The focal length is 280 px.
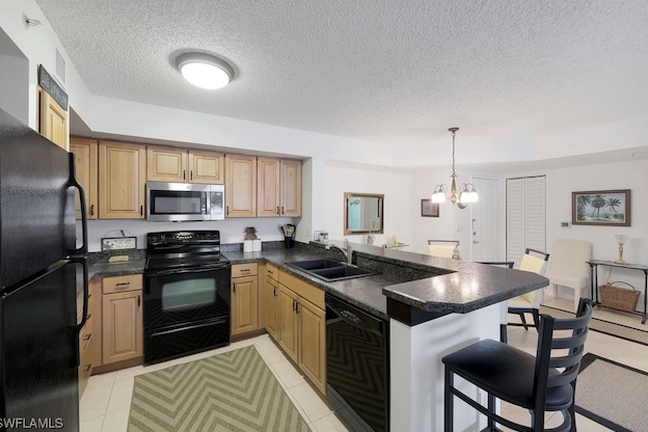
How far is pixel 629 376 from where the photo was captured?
2.41m

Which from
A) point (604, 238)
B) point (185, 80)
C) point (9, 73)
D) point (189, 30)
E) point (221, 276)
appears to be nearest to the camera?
point (9, 73)

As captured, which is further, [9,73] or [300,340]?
[300,340]

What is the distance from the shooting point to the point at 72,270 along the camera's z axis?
132cm

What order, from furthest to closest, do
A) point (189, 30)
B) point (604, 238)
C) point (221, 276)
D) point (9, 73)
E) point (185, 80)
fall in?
1. point (604, 238)
2. point (221, 276)
3. point (185, 80)
4. point (189, 30)
5. point (9, 73)

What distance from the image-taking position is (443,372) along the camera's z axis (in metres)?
1.49

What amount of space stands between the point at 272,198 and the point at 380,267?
1.75 metres

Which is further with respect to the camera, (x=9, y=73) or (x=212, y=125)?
(x=212, y=125)

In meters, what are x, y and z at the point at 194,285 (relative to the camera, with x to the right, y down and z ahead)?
(-1.25, 0.67, 2.76)

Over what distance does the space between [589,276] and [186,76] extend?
222 inches

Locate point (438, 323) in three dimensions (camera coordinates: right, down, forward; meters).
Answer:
(0.59, 0.55, 1.46)

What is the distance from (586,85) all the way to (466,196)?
1.47 metres

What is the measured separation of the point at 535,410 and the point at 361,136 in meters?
3.36

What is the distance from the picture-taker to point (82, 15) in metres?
1.51

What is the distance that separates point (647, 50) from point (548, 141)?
2.24 metres

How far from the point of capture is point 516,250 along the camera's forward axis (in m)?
5.19

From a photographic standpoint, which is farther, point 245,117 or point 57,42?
point 245,117

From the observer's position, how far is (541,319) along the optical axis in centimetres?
114

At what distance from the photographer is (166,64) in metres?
2.00

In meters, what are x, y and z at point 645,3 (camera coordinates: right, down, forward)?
(1.59, -1.05, 1.40)

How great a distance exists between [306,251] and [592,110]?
3.37 meters

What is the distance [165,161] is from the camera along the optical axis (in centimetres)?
298

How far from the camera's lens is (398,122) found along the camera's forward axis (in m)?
3.28
